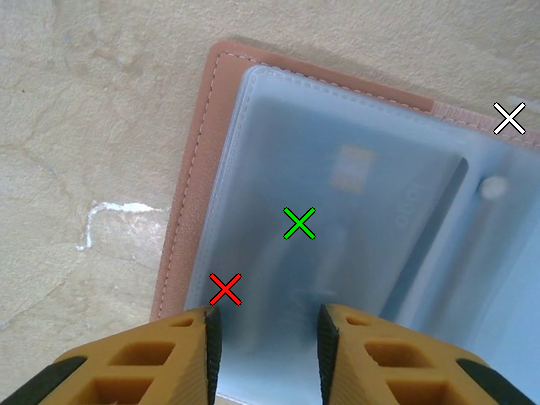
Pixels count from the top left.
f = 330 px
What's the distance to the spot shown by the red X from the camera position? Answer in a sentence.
The range from the camera to the spot shown by the red X is 9.7 cm.

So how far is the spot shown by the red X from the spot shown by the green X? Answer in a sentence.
The Euclidean distance from the spot shown by the red X to the spot shown by the green X measures 3.0 cm.

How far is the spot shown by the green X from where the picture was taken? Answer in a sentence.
The range from the camera to the spot shown by the green X is 9.0 cm.

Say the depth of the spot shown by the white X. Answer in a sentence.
The spot shown by the white X sits 8.5 cm from the camera.

